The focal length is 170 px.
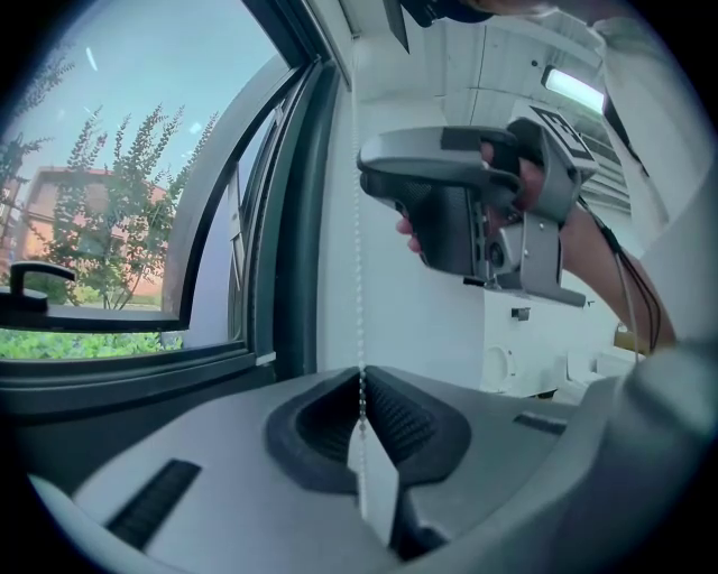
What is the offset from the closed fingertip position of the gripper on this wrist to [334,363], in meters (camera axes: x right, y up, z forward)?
(-0.044, -0.060, 0.121)

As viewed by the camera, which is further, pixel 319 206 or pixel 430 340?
pixel 319 206

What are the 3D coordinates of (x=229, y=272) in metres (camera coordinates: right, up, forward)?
(-0.225, 0.022, 0.250)

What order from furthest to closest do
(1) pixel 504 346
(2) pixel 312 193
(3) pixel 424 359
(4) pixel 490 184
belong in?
(1) pixel 504 346, (2) pixel 312 193, (3) pixel 424 359, (4) pixel 490 184

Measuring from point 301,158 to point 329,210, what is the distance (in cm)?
11.1

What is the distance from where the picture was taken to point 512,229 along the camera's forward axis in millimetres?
78

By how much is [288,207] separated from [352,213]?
0.099m

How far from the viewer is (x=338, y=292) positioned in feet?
0.793

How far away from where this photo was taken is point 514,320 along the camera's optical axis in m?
1.355

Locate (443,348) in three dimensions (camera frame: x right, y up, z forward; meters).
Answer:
(0.105, -0.079, 0.193)

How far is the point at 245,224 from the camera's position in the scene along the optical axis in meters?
0.234

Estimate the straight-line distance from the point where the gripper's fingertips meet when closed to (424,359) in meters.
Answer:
0.124

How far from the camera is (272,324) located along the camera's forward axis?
0.201m

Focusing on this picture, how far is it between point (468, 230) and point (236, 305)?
12.59 inches

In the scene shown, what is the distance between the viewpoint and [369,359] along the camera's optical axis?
0.219 metres

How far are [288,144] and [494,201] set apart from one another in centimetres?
29.9

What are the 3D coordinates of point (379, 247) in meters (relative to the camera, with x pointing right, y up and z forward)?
(0.028, 0.054, 0.230)

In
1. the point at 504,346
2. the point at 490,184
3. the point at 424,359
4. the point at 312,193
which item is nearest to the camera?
the point at 490,184

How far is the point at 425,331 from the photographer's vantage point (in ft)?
0.664

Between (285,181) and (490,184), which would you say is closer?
(490,184)

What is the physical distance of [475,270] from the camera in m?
0.121

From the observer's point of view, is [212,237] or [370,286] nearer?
[370,286]

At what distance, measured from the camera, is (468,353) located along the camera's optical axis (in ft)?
0.602

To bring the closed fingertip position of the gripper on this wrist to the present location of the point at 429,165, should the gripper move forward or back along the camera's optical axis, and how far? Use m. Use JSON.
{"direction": "back", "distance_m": 0.030}

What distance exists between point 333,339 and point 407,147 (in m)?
0.231

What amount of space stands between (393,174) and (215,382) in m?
0.243

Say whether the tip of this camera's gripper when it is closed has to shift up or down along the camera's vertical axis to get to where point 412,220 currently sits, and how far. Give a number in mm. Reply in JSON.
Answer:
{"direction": "up", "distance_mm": 104}
